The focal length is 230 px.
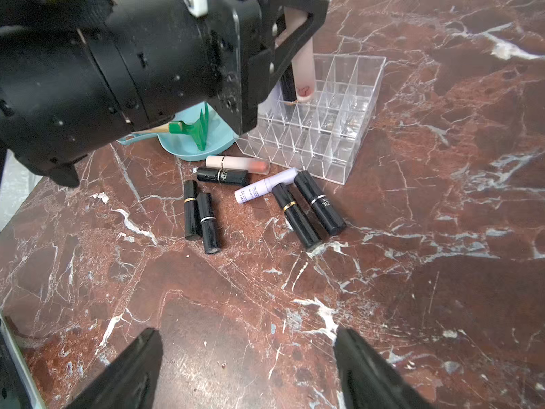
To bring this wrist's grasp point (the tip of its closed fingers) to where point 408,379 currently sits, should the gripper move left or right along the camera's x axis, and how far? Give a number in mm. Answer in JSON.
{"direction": "right", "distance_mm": 119}

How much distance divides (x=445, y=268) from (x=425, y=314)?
0.043 m

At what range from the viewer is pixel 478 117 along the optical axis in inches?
10.55

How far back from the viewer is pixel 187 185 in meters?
0.311

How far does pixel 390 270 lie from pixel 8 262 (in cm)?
62.4

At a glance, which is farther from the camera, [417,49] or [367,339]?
[417,49]

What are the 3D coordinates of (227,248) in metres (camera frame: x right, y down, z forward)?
(-0.057, 0.051, 0.280)

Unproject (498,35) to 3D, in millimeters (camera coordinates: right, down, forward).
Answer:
(258, -181, 299)

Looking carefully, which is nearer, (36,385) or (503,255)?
(503,255)

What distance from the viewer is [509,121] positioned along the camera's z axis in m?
0.259

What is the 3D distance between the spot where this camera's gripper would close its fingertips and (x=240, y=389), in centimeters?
17.3

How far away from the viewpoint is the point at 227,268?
10.62 inches

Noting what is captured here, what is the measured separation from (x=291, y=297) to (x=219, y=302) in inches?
3.23

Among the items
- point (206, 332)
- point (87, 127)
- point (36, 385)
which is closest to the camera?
point (87, 127)

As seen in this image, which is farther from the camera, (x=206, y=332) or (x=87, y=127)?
(x=206, y=332)

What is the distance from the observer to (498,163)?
24.6 cm

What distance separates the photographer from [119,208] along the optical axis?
353 mm

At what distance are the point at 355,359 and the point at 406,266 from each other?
6.82 inches

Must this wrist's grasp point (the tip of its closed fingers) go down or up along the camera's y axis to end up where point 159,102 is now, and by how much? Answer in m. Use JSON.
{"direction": "up", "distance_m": 0.103}

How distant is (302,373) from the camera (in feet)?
0.704

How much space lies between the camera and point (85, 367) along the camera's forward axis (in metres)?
0.263

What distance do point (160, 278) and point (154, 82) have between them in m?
0.246

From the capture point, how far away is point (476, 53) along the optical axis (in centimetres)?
29.8

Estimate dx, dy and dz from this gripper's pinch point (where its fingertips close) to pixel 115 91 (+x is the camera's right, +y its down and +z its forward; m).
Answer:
(-0.064, -0.101, 0.008)

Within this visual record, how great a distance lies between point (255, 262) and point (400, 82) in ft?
0.901

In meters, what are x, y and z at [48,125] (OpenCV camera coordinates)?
(-0.101, -0.033, 0.092)

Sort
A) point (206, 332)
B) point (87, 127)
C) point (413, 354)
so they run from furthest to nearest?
point (206, 332) → point (413, 354) → point (87, 127)
